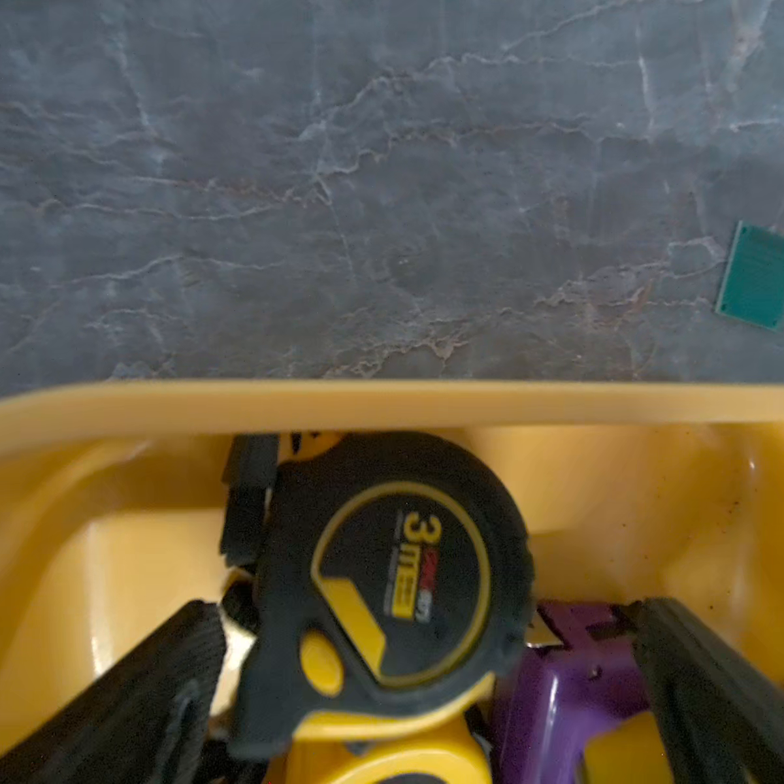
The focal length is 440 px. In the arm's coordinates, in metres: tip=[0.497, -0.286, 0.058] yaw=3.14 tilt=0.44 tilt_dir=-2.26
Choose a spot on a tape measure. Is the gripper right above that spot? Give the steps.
Tape measure: at (393, 649)
Going straight down, the gripper lands at: (421, 630)
Error right in the picture ≈ -0.006 m
Error up in the picture ≈ -0.003 m
Picture right, in the arm's axes = (cos(yaw), sin(yaw)) = (cos(3.14), sin(3.14)) = (-1.000, 0.002)
Picture up, in the arm's axes = (-sin(yaw), cos(yaw)) = (-0.002, -1.000)
Move = error right × picture right + error up × picture up = -0.006 × (-1.000, 0.002) + (-0.003) × (-0.002, -1.000) = (0.006, 0.003) m
Target = tip + move = (0.497, -0.286) + (0.006, 0.003) = (0.503, -0.283) m
Distance to move = √(0.006² + 0.003²) = 0.007 m
Lined up (within 0.02 m)? 0.007 < 0.02, so yes
